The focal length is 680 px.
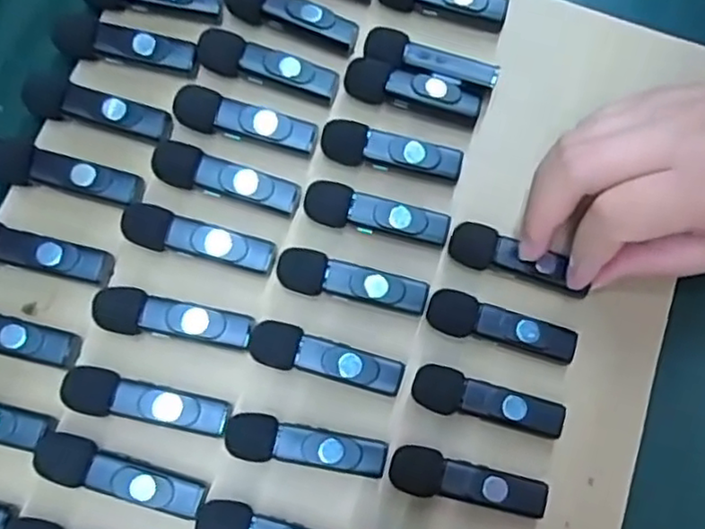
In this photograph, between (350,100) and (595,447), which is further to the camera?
(350,100)

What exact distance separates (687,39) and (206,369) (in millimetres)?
288

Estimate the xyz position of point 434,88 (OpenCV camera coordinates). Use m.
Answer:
(0.039, -0.080, 0.320)

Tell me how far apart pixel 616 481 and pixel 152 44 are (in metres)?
0.29

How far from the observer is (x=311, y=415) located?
0.28m

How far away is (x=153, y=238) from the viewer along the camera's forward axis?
302 mm

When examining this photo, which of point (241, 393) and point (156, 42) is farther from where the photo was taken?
point (156, 42)

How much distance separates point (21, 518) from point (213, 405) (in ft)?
0.27

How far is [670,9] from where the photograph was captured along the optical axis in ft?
1.17

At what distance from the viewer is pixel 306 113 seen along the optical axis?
33.4 cm

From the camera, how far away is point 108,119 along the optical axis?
316 mm

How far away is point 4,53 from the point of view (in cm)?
34.5

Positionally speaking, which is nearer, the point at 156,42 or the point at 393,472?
the point at 393,472

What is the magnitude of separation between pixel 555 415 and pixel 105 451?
7.24 inches

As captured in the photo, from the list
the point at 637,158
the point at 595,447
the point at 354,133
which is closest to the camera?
the point at 637,158

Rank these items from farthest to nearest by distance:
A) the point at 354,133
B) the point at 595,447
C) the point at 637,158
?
1. the point at 354,133
2. the point at 595,447
3. the point at 637,158

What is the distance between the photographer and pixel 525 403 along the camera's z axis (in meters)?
0.28

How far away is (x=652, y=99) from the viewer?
27.1 cm

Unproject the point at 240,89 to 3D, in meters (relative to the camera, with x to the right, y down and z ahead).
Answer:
(-0.052, -0.082, 0.336)

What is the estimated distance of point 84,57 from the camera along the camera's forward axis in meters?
0.34

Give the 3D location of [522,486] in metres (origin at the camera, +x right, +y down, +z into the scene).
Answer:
(0.069, 0.090, 0.265)

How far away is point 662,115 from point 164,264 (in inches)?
8.46

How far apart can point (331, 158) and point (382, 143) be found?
24 millimetres
